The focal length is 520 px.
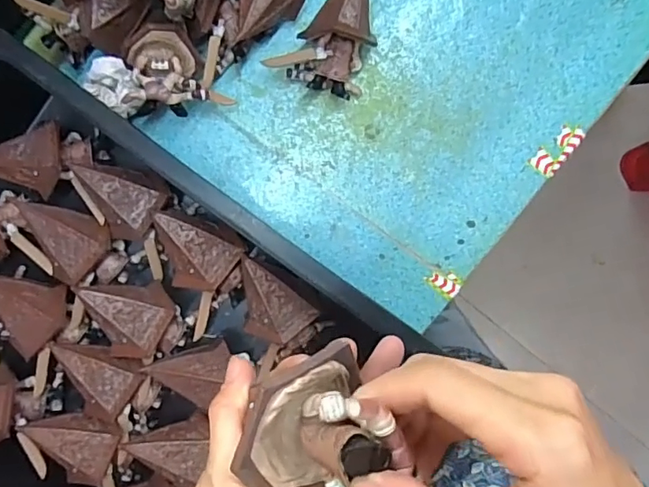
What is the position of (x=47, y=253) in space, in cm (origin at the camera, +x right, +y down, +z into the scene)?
(-22.3, 0.8, 41.0)

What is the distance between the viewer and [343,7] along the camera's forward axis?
0.400m

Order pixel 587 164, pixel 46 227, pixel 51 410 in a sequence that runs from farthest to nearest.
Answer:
pixel 587 164 > pixel 51 410 > pixel 46 227

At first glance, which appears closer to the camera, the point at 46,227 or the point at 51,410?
the point at 46,227

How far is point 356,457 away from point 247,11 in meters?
0.341

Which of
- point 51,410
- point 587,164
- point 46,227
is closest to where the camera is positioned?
point 46,227

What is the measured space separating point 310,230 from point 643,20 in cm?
34.4

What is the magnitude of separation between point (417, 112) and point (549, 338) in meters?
1.014

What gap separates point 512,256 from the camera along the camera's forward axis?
129.2cm

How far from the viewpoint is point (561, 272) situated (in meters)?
1.263

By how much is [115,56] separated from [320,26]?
16.6cm

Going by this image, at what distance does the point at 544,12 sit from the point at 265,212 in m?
0.301

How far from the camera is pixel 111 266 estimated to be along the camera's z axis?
16.87 inches

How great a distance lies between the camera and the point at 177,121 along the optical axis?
453 millimetres

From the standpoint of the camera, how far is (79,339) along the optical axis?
437 mm

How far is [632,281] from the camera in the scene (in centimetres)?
122.7

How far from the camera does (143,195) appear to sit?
40.4 centimetres

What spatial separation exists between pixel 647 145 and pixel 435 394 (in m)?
1.145

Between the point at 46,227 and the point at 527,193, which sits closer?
the point at 46,227

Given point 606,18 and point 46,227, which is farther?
point 606,18

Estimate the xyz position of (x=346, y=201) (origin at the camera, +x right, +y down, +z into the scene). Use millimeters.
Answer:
(19, -38, 468)

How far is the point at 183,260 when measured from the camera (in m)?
0.405

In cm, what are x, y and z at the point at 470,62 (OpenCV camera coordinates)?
(12.8, -16.0, 46.1)
